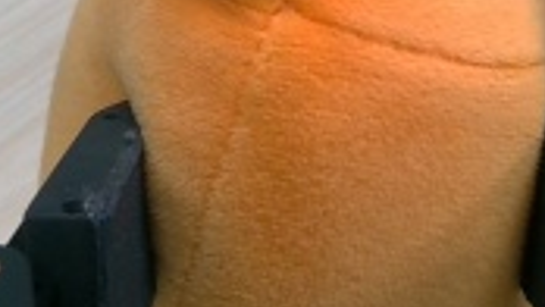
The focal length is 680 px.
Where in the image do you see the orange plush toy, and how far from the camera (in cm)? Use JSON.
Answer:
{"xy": [330, 133], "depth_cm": 8.0}

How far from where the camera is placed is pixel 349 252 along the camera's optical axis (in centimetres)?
8.2

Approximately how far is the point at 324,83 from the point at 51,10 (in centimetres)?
25.4

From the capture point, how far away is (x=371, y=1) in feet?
0.26

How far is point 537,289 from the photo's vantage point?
91mm

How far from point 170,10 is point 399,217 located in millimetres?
38

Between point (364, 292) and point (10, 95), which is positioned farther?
point (10, 95)

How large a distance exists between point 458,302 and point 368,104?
2.9cm

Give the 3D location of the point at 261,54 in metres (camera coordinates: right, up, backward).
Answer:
(-0.001, 0.012, -0.079)

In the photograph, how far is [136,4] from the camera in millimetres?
89

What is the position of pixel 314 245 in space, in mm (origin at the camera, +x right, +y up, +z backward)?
(5, -11, -82)

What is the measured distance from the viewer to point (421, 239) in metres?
0.08

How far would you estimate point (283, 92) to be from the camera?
0.260ft

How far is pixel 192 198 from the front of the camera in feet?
0.28

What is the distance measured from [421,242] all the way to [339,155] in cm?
1.5

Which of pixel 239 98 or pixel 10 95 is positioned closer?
pixel 239 98

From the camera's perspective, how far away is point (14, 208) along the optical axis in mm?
227

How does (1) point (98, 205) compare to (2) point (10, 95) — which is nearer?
(1) point (98, 205)
